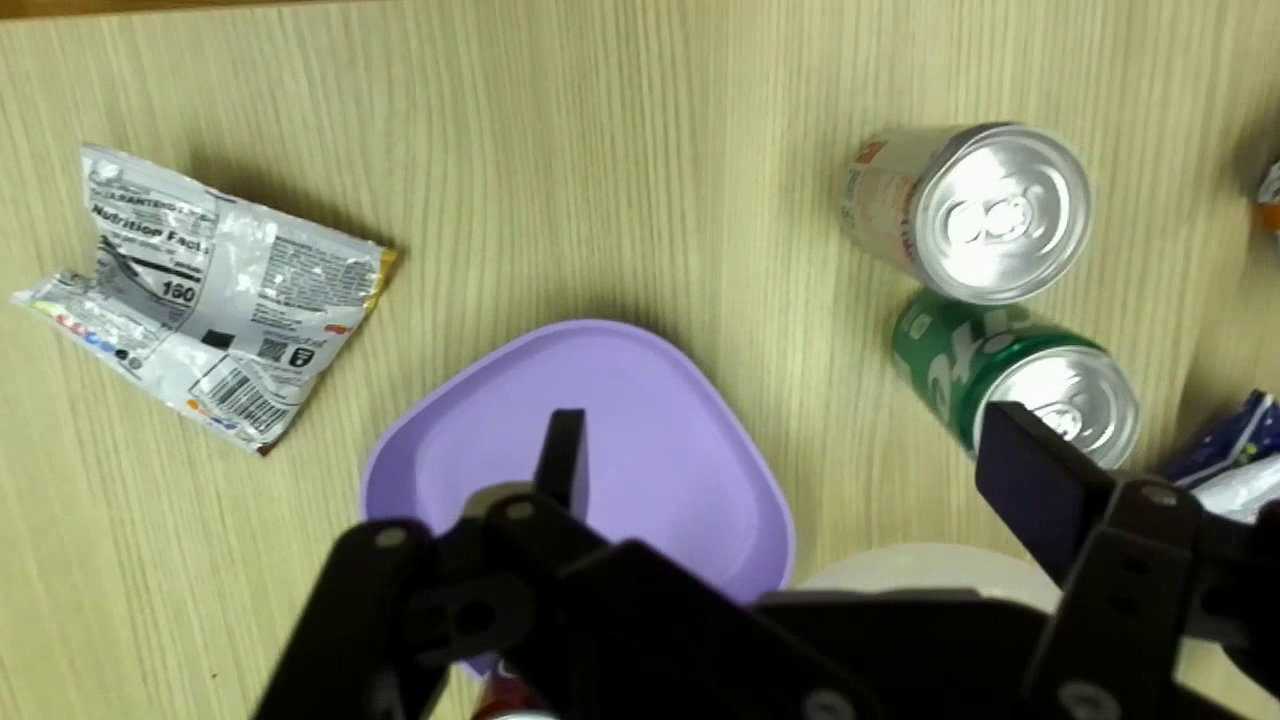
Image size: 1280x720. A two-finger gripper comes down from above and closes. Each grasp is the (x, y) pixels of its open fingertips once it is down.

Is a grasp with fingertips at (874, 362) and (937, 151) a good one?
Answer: No

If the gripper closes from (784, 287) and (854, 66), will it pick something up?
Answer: No

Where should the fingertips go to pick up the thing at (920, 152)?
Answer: [[930, 317], [1004, 94]]

